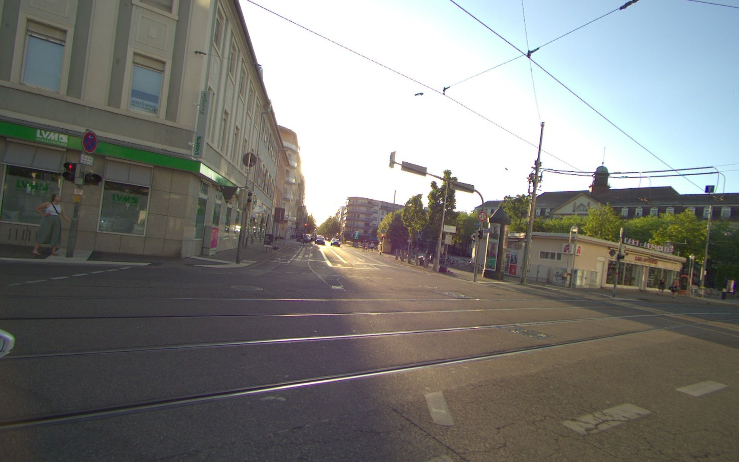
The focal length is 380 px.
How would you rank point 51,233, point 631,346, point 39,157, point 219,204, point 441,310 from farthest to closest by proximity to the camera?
point 219,204, point 39,157, point 51,233, point 441,310, point 631,346

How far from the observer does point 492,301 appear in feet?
45.8

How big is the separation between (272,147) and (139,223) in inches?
1026

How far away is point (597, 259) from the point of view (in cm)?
3201

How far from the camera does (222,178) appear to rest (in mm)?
17944

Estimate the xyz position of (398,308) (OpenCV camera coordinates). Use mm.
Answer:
(690, 1656, 9780)

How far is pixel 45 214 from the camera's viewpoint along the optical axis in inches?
437

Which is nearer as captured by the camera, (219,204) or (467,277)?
(219,204)

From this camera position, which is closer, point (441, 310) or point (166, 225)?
point (441, 310)

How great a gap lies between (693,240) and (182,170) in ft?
179

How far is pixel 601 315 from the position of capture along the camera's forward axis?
533 inches

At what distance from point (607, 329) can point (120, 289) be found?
11974 mm

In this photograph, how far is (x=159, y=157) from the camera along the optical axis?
1383 cm

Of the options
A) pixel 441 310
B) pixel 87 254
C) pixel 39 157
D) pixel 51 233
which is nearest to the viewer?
pixel 441 310

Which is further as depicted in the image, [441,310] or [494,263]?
[494,263]

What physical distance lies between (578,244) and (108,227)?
1209 inches

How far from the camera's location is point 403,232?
64629 mm

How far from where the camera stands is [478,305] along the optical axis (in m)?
12.1

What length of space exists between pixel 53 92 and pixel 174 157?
4.02 metres

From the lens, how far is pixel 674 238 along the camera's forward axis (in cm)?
4815

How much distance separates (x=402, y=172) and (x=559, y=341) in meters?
14.6

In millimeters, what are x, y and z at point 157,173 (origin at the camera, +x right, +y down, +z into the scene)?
(-7978, -2461, 14220)

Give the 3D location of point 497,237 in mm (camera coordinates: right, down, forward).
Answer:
(9362, -248, 28168)
